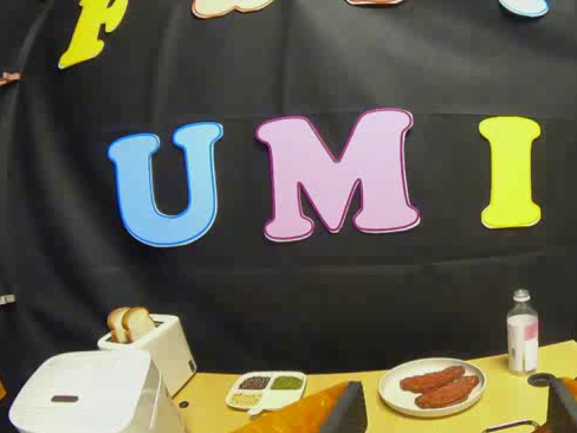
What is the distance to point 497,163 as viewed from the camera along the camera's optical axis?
0.793 m

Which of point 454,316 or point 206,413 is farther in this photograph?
point 454,316

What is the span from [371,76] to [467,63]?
10.29 inches

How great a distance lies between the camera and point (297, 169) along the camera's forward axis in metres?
0.827

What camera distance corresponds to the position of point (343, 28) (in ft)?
2.659

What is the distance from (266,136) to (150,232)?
1.206ft

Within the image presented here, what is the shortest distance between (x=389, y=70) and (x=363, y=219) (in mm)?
407

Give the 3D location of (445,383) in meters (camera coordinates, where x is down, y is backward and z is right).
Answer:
(0.361, -0.597, 0.264)

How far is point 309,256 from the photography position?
2.770 ft

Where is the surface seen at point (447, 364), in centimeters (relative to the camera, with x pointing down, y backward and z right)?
(35.1, -66.6, 30.0)

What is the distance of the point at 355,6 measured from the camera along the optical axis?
2.675ft

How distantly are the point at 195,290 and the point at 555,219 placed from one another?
92.6 cm

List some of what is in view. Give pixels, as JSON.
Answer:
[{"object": "rice cooker", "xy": [91, 414]}]

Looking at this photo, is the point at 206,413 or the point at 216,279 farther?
the point at 216,279

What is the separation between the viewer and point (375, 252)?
83.0cm

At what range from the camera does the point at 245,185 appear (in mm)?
841

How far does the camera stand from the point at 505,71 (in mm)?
795
